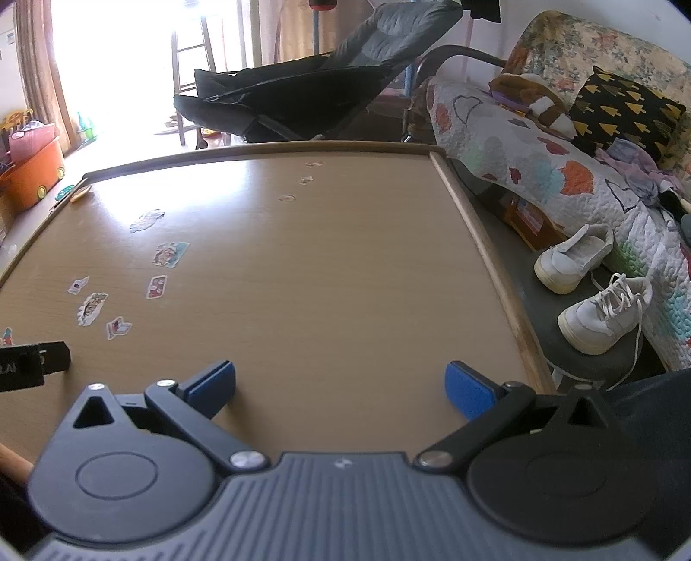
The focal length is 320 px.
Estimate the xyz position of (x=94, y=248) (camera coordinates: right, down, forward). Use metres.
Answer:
(-0.223, -0.037, 0.225)

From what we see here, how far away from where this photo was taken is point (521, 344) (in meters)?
0.164

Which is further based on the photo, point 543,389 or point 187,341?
point 187,341

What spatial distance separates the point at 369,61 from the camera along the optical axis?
84.6 centimetres

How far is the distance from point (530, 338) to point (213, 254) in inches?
8.51

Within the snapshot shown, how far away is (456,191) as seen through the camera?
274 mm

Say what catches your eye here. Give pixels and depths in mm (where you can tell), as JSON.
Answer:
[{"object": "patterned quilt", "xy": [540, 173], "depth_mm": 621}, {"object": "crumpled pale lilac cloth", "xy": [639, 173]}]

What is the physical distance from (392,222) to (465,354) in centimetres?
12.2

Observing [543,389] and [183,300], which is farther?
[183,300]

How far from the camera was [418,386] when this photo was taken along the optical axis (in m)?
0.150

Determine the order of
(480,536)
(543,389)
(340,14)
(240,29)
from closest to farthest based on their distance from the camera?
(480,536)
(543,389)
(240,29)
(340,14)

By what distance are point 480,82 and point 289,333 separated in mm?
2048

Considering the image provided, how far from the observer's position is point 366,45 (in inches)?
34.47

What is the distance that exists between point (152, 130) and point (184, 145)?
65.8cm

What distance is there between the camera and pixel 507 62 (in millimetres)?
1005

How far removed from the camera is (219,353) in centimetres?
16.1

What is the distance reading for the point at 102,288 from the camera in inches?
7.52

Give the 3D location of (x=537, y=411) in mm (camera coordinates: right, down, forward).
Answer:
(57, 36, 77)
